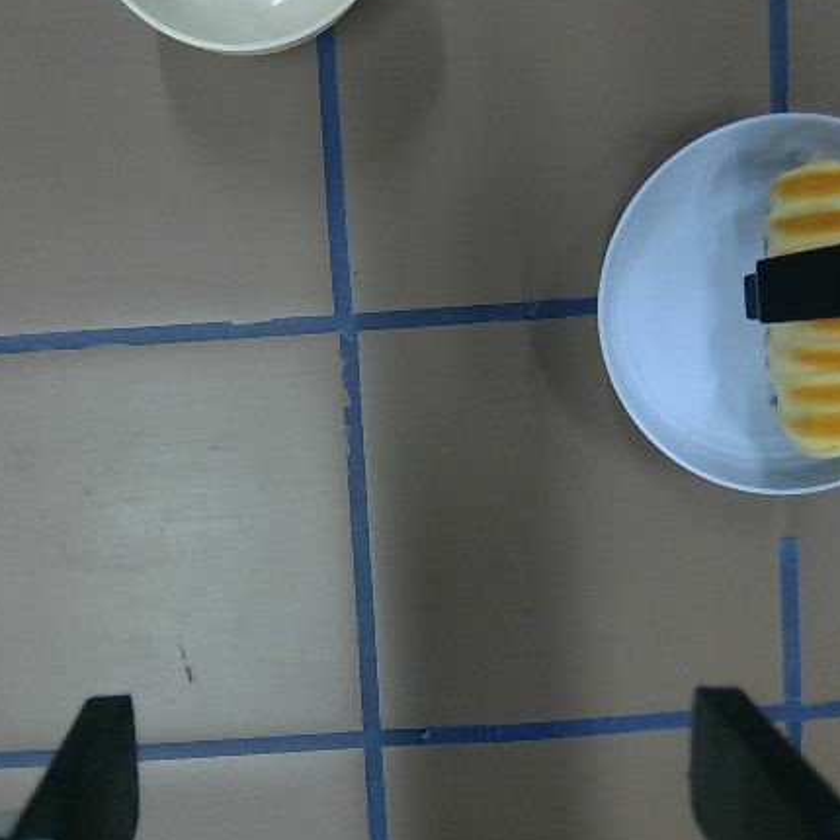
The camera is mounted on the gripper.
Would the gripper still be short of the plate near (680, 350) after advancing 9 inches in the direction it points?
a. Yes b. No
a.
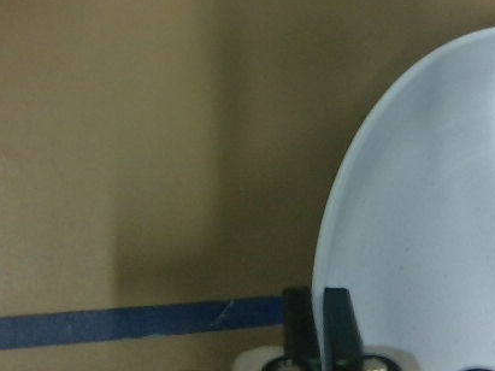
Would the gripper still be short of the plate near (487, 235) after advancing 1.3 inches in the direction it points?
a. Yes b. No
a.
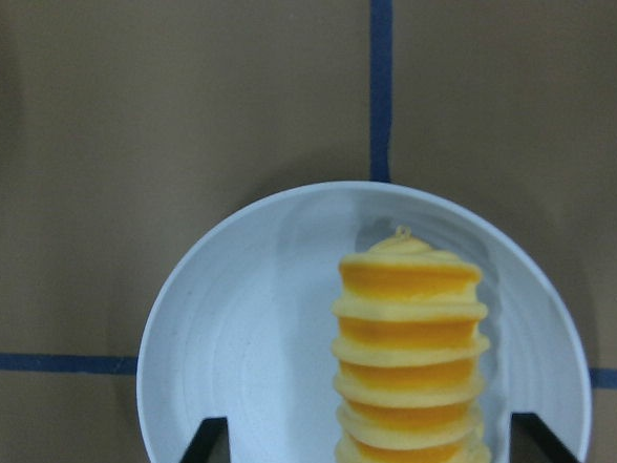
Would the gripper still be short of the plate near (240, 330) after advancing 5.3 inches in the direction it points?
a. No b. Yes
a.
